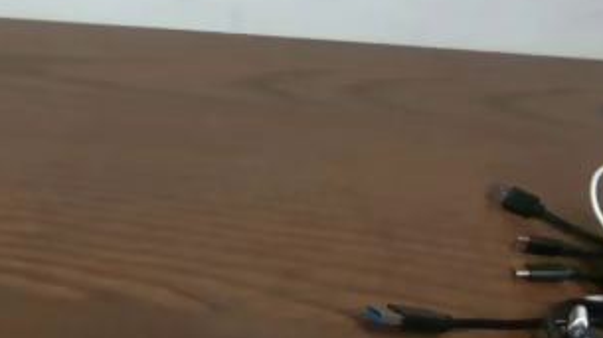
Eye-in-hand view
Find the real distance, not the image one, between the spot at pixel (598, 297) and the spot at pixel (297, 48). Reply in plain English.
The vector from the spot at pixel (598, 297) to the spot at pixel (297, 48) has a length of 13.3 in.
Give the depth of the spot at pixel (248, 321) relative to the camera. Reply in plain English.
Looking through the camera, the spot at pixel (248, 321) is about 12.6 in away.
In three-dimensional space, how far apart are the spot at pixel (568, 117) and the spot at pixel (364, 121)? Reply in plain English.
The Euclidean distance from the spot at pixel (568, 117) to the spot at pixel (364, 121) measures 6.5 in.
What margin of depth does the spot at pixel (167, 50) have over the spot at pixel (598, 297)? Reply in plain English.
Along the optical axis, the spot at pixel (167, 50) lies beyond the spot at pixel (598, 297) by 8.6 in.
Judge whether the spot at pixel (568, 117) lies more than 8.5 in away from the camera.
yes
